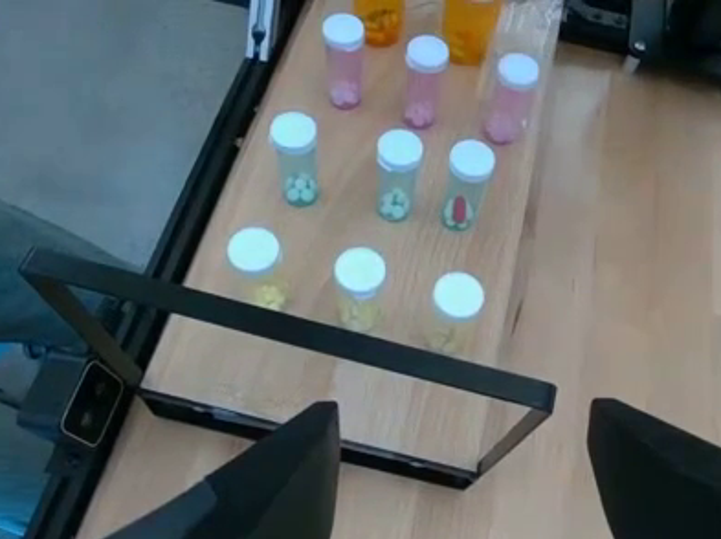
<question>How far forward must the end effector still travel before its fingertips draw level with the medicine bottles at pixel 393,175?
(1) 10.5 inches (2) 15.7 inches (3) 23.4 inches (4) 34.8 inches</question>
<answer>(1) 10.5 inches</answer>
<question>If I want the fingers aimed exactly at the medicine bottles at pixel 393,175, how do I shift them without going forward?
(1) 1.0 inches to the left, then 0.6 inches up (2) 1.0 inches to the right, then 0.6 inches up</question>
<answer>(1) 1.0 inches to the left, then 0.6 inches up</answer>
